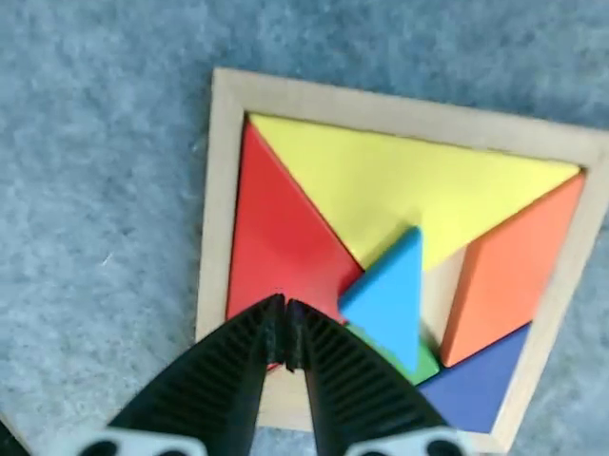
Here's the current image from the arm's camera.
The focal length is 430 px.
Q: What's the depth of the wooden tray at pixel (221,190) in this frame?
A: 12.7 cm
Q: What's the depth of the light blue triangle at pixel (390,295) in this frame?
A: 13.4 cm
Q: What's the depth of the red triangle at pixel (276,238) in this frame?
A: 13.2 cm
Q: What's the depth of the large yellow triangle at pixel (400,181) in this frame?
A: 12.6 cm
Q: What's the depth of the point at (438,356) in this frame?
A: 15.0 cm
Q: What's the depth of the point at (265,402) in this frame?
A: 15.3 cm
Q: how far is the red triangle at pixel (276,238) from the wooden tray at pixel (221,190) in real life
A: 2.2 cm
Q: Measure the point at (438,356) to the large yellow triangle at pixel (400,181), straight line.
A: 6.6 cm
